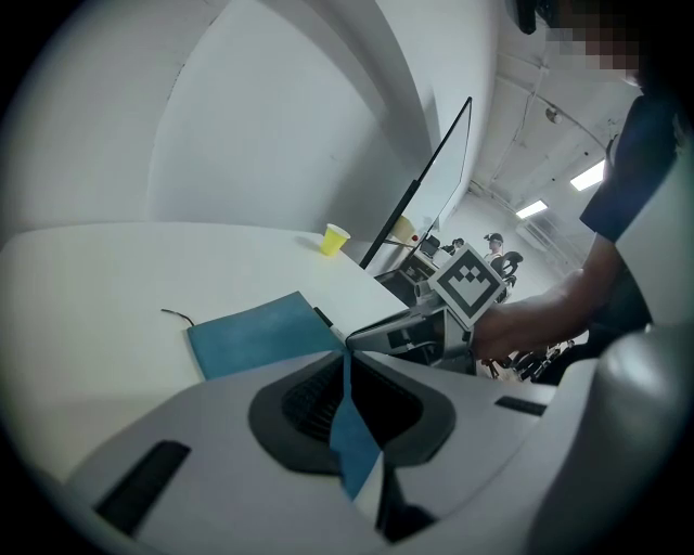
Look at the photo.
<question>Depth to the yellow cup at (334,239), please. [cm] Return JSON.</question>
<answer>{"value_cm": 44.1}</answer>
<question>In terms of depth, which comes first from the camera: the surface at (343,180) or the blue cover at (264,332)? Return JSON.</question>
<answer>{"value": "blue cover at (264,332)"}</answer>
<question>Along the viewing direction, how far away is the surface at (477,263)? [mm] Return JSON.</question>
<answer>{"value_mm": 140}</answer>
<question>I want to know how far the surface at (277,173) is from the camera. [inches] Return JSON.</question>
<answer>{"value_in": 19.2}</answer>
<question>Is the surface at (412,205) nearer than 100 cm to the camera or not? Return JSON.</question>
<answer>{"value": true}</answer>
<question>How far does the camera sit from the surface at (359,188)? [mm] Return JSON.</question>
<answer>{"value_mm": 868}</answer>
